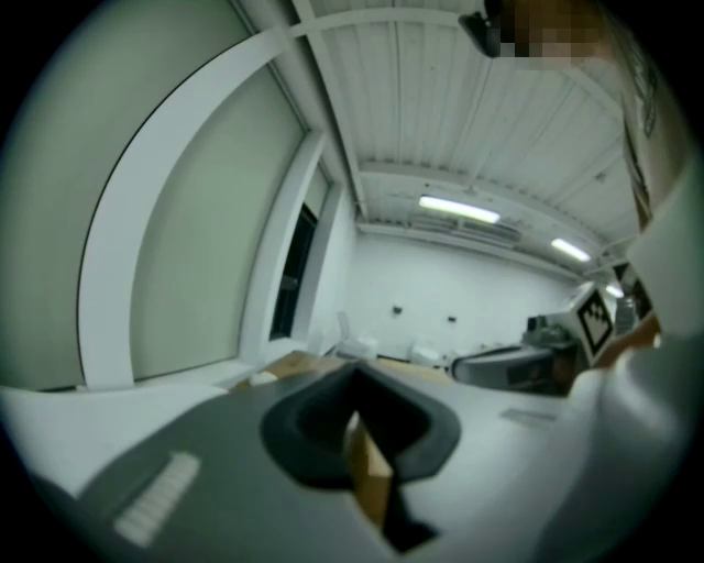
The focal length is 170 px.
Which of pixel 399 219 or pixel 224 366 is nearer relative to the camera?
pixel 224 366

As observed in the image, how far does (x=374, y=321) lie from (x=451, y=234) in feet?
7.538

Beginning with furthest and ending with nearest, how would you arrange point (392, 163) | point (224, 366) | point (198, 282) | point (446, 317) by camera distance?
point (446, 317) > point (392, 163) > point (224, 366) > point (198, 282)

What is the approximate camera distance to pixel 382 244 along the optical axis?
3.544 metres

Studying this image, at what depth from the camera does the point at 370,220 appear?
12.013ft

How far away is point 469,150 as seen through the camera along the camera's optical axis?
1.353 m

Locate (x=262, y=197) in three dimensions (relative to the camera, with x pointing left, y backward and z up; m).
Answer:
(0.695, -1.097, 0.655)

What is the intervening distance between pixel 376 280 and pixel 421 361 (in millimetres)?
1771

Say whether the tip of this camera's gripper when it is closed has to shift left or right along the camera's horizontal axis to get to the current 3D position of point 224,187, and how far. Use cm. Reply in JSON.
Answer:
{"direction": "left", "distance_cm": 78.0}

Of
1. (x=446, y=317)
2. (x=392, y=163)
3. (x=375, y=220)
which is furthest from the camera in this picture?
(x=375, y=220)

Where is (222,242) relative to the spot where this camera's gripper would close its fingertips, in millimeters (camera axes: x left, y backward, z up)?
(814, -746, 302)

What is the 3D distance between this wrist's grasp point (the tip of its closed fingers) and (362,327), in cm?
335.3

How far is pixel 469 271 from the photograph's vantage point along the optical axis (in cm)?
310.9

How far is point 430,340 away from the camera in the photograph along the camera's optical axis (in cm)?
306.2

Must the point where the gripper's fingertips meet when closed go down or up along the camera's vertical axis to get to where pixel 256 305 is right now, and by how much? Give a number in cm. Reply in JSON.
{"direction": "down", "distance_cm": 11.4}

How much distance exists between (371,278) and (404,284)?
2.287 feet

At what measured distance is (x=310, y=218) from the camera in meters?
1.973

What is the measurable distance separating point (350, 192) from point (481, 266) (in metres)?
3.102

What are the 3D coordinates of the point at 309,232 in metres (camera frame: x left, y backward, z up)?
(0.561, -2.058, 0.649)

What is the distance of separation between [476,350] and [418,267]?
2162 mm

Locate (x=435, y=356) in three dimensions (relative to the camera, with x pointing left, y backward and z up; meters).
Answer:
(-1.345, -2.416, -1.222)

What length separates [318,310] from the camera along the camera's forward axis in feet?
6.995

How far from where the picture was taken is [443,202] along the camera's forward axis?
6.570 ft

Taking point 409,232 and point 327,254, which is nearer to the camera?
point 327,254

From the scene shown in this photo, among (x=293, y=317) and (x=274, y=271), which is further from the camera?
(x=293, y=317)

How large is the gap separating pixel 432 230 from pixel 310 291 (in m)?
2.598

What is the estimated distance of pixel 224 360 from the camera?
936mm
